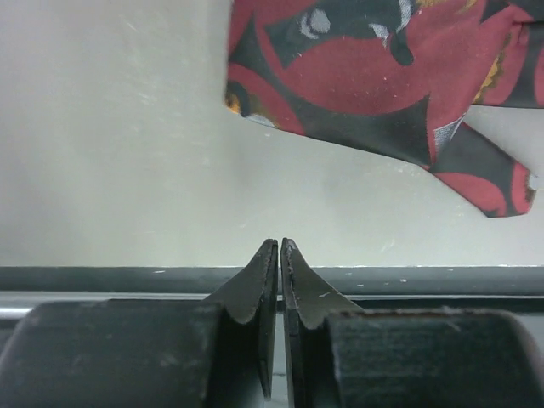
Query: Any idea how far the spot at x=206, y=144 is from the spot at x=204, y=350 (cm)? Use a full sentence.
Result: From the spot at x=206, y=144 to the spot at x=204, y=350 it is 16.8 cm.
Query: From this vantage point, how far off is the spot at x=206, y=144 (cm)? Use a full sentence.
Result: The distance between the lens and the spot at x=206, y=144 is 19.2 cm.
Query: Range to the spot at x=155, y=21 (cm)? Use a full sentence.
Result: The spot at x=155, y=21 sits 16.5 cm from the camera.
Query: Compare the spot at x=276, y=363 with the spot at x=404, y=186: which one is closer to the camera? Use a full sentence.
Result: Between the spot at x=276, y=363 and the spot at x=404, y=186, the one more in the foreground is the spot at x=404, y=186.
Query: Seen from the camera, which is farther off, the spot at x=125, y=219 or the spot at x=283, y=124? Use a full sentence.
Result: Ranking the spot at x=125, y=219 and the spot at x=283, y=124 by depth, the farther comes out as the spot at x=125, y=219.
Query: Measure the spot at x=283, y=124 to the spot at x=276, y=363, straight line. Report lengths in cm. Use a full sentence.
Result: The Euclidean distance from the spot at x=283, y=124 to the spot at x=276, y=363 measures 20.7 cm.
Query: Tell me the distance from the camera to the spot at x=204, y=350. Report lengths in cm. Use a full sentence.
Result: The distance from the camera to the spot at x=204, y=350 is 3.5 cm.
